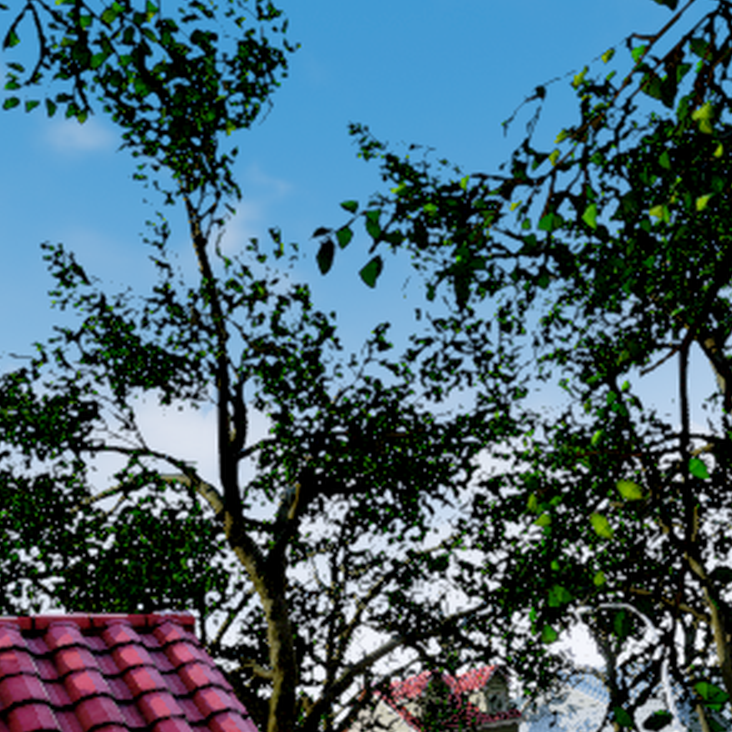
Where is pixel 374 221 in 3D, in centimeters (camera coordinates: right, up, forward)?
(6, 53, 296)

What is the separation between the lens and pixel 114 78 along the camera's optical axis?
30.3 ft

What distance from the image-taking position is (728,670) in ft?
110

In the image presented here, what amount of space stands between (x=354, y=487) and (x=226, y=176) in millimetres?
5453

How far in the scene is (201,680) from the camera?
8.95 metres

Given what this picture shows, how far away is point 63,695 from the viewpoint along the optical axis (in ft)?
27.3

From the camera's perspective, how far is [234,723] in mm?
8413

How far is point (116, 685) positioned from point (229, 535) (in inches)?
215

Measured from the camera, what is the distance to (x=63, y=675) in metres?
8.55

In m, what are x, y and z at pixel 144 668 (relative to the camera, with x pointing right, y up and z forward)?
(-2.08, -3.00, 8.91)

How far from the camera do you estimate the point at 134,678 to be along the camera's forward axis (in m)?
8.75

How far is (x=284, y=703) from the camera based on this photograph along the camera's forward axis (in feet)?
41.2

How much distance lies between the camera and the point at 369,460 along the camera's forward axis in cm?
1338

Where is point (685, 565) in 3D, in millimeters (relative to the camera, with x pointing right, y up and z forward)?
(1291, -797, 3059)
